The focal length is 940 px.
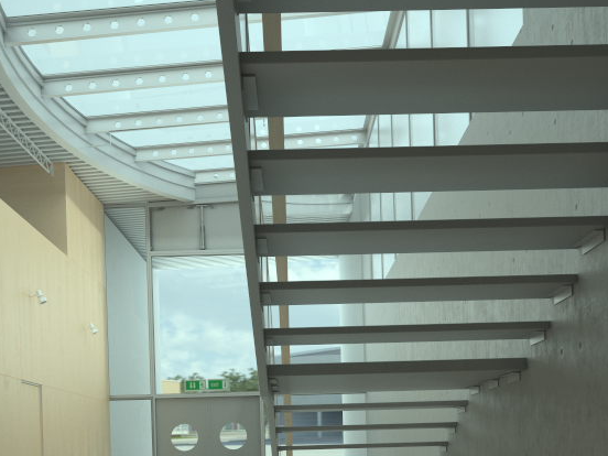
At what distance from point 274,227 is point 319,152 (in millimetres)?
541

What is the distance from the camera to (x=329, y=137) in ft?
53.6

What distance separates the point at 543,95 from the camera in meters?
3.52

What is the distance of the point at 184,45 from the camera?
40.4 ft

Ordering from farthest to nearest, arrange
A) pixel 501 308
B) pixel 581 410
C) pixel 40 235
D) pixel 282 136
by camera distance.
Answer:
pixel 40 235 → pixel 501 308 → pixel 282 136 → pixel 581 410

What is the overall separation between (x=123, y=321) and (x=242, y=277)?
91.7 inches

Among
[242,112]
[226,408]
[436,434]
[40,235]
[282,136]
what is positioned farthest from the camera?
[226,408]

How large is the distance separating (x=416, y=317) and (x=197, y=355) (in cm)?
786

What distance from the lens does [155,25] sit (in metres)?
11.2

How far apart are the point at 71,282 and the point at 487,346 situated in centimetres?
944

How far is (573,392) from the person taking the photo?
451cm

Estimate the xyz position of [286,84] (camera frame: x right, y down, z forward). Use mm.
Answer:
(-57, -464, 3353)

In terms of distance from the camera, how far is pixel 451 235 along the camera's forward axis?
419 centimetres

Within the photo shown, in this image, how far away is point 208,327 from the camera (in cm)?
1729

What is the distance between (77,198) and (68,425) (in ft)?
12.5

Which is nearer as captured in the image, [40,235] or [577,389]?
[577,389]

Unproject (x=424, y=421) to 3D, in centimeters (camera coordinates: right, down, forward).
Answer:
(125, 196, 950)

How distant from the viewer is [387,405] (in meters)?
7.17

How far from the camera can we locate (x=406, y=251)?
4.50 m

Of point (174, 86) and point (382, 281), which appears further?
point (174, 86)

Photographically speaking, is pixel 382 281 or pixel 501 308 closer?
pixel 382 281

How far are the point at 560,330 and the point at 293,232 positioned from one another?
160cm

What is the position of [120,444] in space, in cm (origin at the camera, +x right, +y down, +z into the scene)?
(-337, 390, 1677)
